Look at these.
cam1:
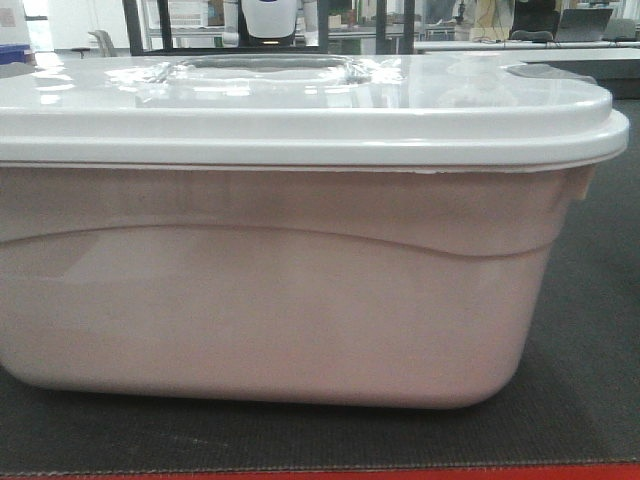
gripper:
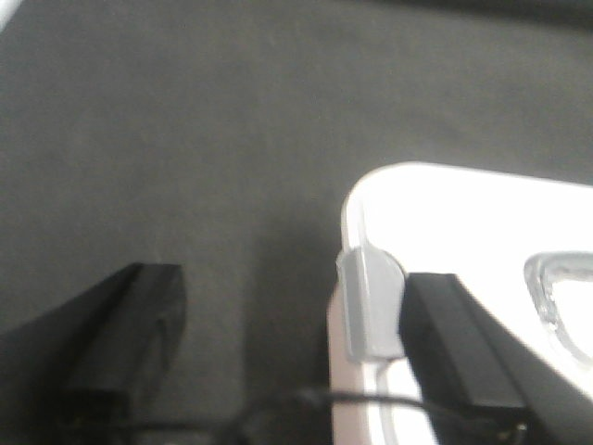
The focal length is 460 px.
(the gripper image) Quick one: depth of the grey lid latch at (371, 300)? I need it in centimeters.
24.0 cm
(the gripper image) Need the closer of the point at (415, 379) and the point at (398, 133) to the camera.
the point at (415, 379)
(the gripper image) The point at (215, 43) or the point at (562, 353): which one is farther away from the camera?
the point at (215, 43)
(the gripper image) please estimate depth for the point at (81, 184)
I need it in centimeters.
47.7 cm
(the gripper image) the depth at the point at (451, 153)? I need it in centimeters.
60.1 cm
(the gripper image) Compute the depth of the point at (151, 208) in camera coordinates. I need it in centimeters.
47.7 cm
